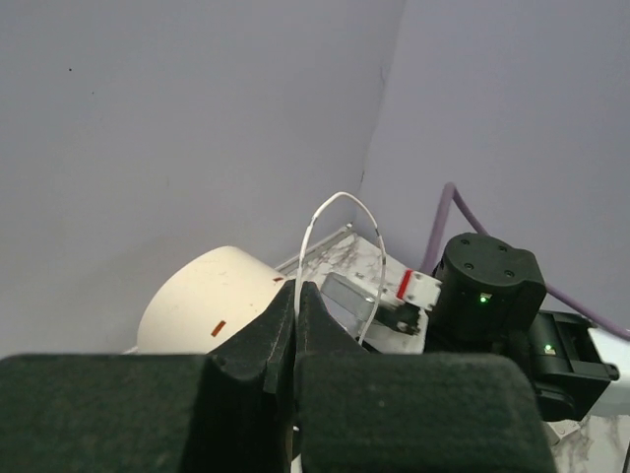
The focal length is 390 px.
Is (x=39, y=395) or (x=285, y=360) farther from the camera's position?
(x=285, y=360)

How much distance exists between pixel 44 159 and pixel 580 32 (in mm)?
758

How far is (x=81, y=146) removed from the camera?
436mm

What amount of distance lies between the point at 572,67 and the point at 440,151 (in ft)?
0.898

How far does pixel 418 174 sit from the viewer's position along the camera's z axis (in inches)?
35.00

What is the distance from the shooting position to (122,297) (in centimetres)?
60.8

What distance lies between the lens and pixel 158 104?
0.478 meters

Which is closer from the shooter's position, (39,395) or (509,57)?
(39,395)

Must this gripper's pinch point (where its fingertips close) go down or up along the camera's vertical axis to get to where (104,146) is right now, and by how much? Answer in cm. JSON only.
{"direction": "up", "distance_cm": 13.2}

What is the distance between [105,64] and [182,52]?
0.304ft

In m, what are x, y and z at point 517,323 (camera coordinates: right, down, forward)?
(0.141, 0.058, 0.271)

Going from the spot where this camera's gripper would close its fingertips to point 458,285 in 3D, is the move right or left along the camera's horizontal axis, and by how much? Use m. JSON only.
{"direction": "right", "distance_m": 0.100}

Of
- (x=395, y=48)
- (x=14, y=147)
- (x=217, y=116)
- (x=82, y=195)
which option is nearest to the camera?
(x=14, y=147)

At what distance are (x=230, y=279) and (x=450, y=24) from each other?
0.609 m

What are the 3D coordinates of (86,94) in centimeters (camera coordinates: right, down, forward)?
(-24.9, -15.8, 40.9)

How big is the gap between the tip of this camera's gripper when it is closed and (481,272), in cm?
15.5

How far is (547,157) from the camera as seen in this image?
0.688 metres

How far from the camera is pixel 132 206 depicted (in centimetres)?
53.1

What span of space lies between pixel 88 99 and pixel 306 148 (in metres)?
0.411

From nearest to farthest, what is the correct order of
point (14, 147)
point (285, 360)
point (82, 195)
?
point (285, 360)
point (14, 147)
point (82, 195)

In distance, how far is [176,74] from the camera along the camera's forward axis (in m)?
0.473

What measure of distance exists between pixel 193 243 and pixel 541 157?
64.2 centimetres

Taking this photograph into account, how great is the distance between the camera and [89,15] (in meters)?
0.374

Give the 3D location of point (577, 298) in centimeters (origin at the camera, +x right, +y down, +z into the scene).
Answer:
(51.0, 11.2, 75.1)

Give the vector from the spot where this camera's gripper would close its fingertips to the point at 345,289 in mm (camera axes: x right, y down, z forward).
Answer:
(23, 11, 89)

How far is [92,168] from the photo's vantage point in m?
0.460
